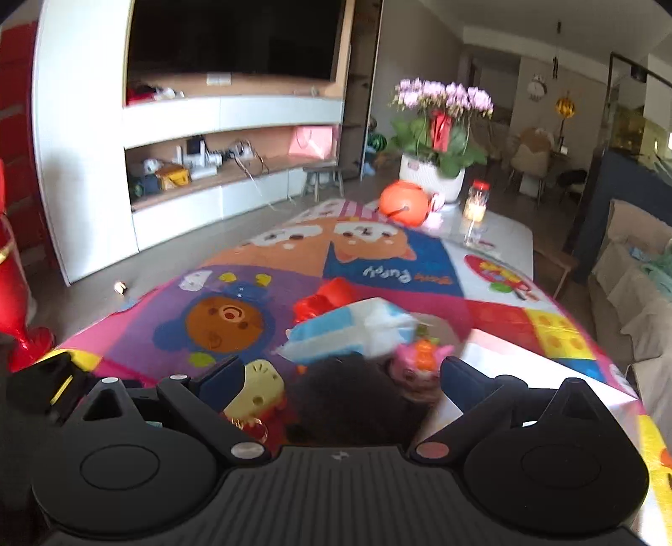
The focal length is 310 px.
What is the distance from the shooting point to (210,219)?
1.772 m

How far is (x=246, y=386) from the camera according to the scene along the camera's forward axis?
23.3 cm

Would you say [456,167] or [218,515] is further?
[456,167]

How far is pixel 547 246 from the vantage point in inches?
58.38

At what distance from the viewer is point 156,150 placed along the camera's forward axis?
1.541 meters

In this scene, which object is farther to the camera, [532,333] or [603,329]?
[603,329]

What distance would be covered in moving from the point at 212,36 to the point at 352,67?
1.334m

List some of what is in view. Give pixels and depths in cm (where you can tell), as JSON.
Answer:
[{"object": "flower pot", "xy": [437, 134], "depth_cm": 103.8}, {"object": "jar", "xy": [475, 204], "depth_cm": 107.4}, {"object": "black plush", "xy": [357, 403]}, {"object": "packet", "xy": [348, 331], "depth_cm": 24.1}, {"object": "pink toy", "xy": [420, 357], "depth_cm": 23.7}, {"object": "sofa", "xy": [639, 286]}]

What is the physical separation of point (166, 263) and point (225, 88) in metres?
1.113

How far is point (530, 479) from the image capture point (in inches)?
1.56

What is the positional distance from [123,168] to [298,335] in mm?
1499

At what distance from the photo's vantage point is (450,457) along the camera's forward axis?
5.2cm

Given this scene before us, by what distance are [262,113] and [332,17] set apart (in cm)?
103.3

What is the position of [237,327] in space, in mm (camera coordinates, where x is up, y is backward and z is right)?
(-58, -325, -107)

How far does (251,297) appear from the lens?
364 mm

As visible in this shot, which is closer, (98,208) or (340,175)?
(98,208)

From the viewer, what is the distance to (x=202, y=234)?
66.31 inches

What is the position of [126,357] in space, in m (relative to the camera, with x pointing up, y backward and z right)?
(-0.082, -0.257, -0.212)
